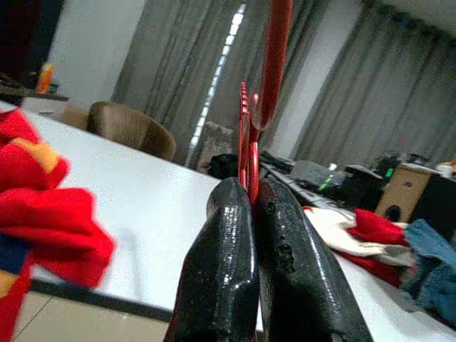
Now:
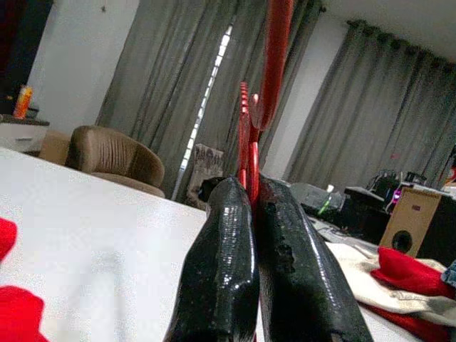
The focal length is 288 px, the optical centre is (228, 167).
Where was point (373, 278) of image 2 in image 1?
[348, 233]
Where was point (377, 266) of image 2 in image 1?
[354, 225]
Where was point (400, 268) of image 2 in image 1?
[371, 226]
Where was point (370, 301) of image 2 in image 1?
[338, 248]
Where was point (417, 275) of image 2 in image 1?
[384, 230]
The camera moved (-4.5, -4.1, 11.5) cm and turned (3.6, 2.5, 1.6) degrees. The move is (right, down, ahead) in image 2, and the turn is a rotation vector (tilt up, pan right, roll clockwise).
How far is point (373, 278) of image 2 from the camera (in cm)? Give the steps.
In image 1: (348, 233)
Lens distortion: small
With the camera's turn undone = (348, 233) rotated by (-3.6, -2.5, -1.6) degrees = (337, 248)
Disparity in x = 337 - 373 = -36 px
Pixels from centre = 337 - 228 = 109 px
Depth = (focal length * move right - pixels from centre * move ahead) / disparity = (288 * (-4.5) - 109 * 11.5) / (-36) = (-1296 - 1253.5) / (-36) = -2549.5 / (-36) = 70.8 cm
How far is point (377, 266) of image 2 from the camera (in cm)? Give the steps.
In image 1: (354, 225)
Lens distortion: small
With the camera's turn undone = (354, 225) rotated by (-3.6, -2.5, -1.6) degrees = (343, 239)
Disparity in x = 343 - 377 = -34 px
Pixels from centre = 343 - 228 = 115 px
Depth = (focal length * move right - pixels from centre * move ahead) / disparity = (288 * (-4.5) - 115 * 11.5) / (-34) = (-1296 - 1322.5) / (-34) = -2618.5 / (-34) = 77.0 cm
